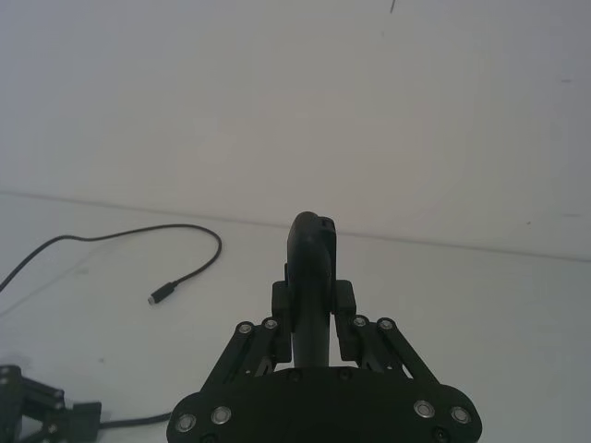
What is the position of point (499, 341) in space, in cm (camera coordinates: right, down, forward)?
(22.9, 13.7, 40.9)

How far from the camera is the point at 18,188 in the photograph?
0.688 m

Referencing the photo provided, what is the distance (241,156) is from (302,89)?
14.3 cm

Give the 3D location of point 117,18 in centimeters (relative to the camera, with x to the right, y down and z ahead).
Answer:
(-24.9, -28.2, 49.9)

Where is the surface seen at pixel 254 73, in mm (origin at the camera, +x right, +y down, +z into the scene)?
(-60, -206, 502)

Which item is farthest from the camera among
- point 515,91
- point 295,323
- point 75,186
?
point 75,186

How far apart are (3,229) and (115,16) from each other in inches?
14.46

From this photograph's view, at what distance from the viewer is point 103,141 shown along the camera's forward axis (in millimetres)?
601

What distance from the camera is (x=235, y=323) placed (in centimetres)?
41.3

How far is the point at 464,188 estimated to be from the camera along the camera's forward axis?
53.0cm

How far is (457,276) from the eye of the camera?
1.651 feet

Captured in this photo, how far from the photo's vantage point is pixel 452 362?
383 mm

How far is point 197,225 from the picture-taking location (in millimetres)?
593

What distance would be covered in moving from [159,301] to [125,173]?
29.5 centimetres

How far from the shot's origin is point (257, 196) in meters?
0.601

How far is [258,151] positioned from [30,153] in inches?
16.75

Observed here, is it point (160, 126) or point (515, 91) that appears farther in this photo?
point (160, 126)

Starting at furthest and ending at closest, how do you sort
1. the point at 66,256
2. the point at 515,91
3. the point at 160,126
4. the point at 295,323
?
the point at 160,126 → the point at 66,256 → the point at 515,91 → the point at 295,323

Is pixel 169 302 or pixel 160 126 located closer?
pixel 169 302

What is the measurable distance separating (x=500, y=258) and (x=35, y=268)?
0.657 metres

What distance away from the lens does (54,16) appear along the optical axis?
1.685 feet

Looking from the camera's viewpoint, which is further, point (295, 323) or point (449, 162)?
point (449, 162)

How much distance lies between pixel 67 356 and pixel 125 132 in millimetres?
360
